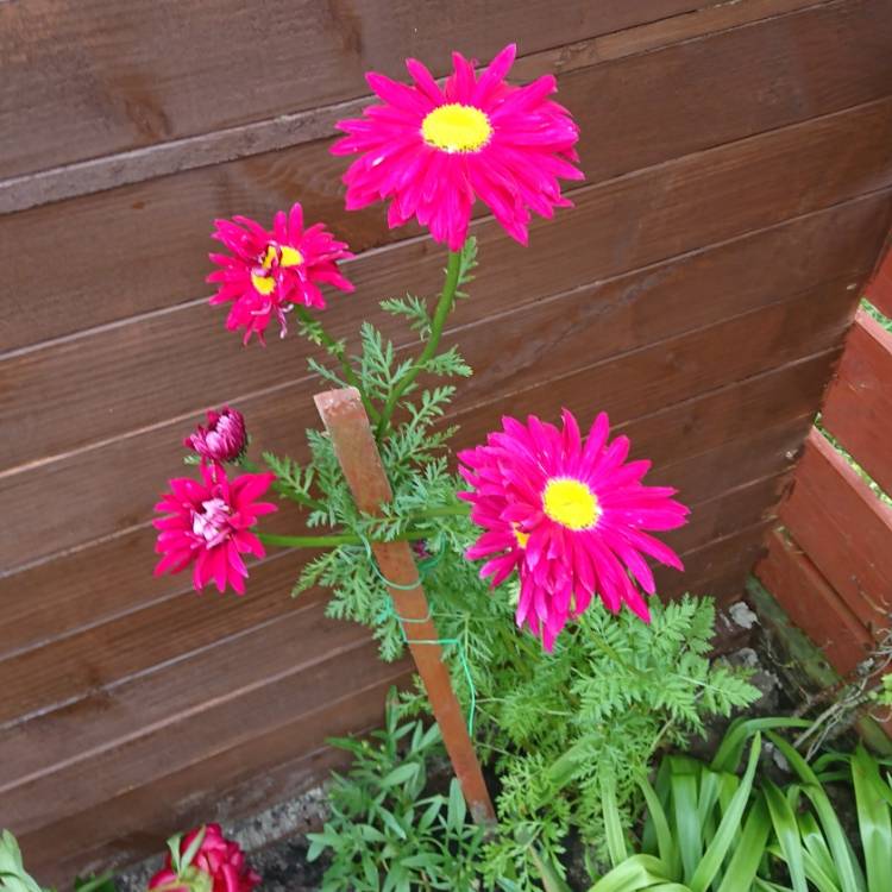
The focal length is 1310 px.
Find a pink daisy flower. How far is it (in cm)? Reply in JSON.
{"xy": [460, 149], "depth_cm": 61.5}
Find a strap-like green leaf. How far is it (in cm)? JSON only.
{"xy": [613, 821], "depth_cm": 92.6}
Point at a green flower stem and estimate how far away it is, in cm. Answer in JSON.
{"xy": [429, 345], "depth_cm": 66.7}
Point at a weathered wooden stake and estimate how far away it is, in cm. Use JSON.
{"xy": [403, 573], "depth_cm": 75.9}
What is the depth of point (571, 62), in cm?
72.1
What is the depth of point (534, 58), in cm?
71.1
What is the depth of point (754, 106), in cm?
79.2
